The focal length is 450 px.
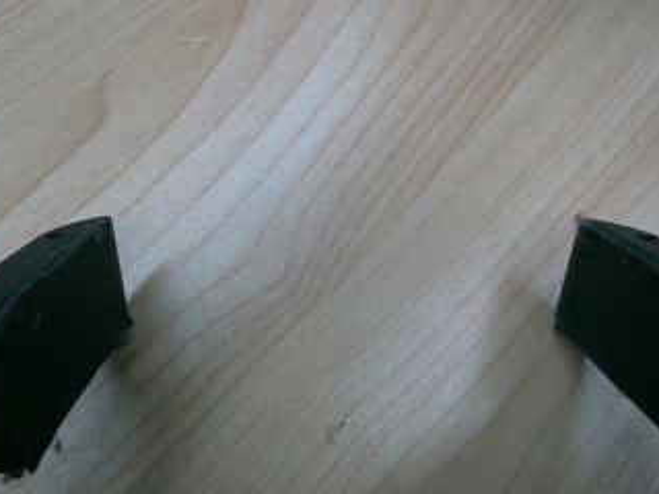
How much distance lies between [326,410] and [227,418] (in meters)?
0.020

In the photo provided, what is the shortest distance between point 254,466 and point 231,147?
0.073m

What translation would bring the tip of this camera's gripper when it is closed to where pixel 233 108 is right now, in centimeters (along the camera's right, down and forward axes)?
(-3.0, -3.8, 0.3)

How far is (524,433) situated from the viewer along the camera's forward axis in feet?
0.294

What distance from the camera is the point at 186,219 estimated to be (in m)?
0.103

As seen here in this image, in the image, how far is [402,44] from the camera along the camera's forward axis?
12.6 cm

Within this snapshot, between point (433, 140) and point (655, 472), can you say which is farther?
point (433, 140)

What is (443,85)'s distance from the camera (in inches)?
4.75

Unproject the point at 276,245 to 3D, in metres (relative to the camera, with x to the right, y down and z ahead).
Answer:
(-0.012, 0.000, 0.102)

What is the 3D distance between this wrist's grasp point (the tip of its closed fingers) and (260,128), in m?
0.039

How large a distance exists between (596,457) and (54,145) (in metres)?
0.140

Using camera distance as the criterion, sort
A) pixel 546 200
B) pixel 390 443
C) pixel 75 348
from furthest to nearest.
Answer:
pixel 546 200 > pixel 390 443 > pixel 75 348

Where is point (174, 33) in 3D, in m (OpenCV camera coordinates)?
(-0.044, -0.060, 0.124)

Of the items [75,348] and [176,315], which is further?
[176,315]

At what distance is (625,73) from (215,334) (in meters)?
0.128

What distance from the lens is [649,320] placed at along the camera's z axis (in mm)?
69

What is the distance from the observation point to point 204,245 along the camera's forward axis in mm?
101

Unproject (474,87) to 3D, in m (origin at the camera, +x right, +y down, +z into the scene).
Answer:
(0.039, -0.043, 0.121)

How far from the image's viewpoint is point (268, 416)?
0.088 meters

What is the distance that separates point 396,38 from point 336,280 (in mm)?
74

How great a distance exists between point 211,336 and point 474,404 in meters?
0.056

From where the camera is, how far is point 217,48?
12.2 cm

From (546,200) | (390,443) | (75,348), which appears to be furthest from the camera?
(546,200)

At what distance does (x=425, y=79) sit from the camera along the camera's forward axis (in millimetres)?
121

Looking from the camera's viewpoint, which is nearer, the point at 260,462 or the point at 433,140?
the point at 260,462

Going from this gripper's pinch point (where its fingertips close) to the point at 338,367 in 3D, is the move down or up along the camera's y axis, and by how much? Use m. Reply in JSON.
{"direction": "down", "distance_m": 0.023}

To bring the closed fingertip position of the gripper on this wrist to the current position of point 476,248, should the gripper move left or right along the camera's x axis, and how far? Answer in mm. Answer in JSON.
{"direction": "right", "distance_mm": 29}
